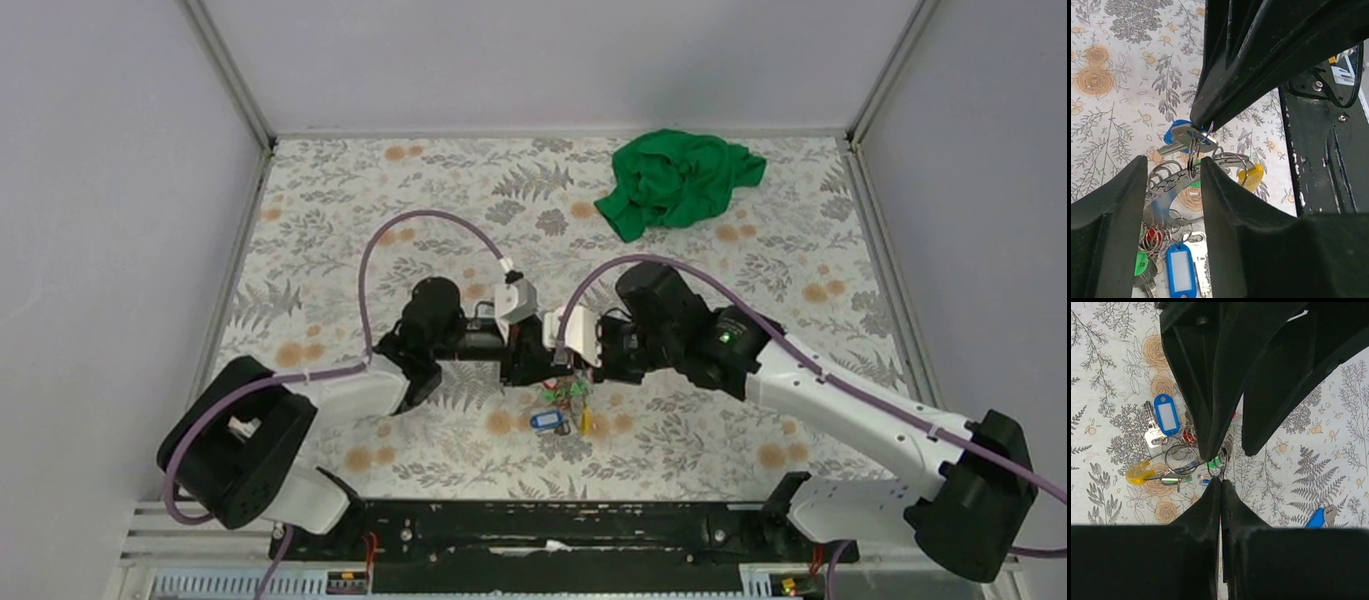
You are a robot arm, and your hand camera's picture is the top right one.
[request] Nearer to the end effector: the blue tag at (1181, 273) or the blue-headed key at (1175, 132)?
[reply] The blue-headed key
